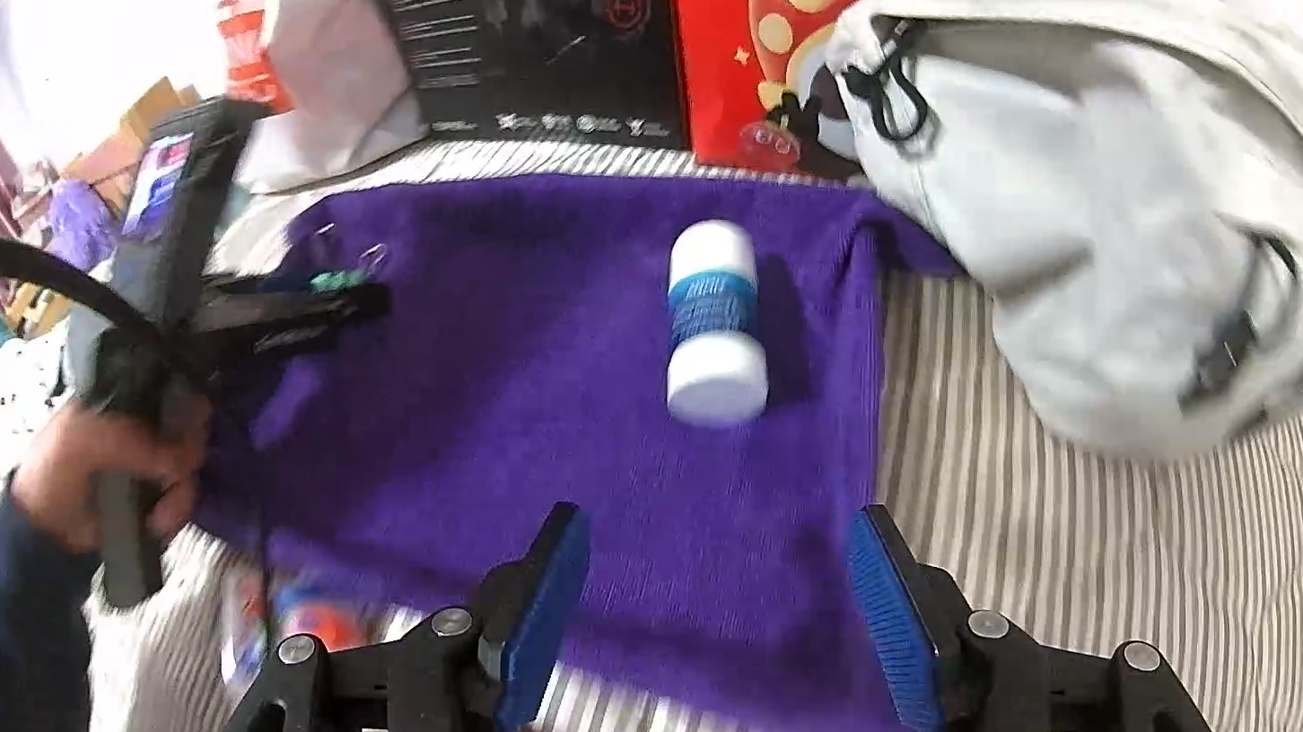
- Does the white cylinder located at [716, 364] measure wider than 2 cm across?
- Yep.
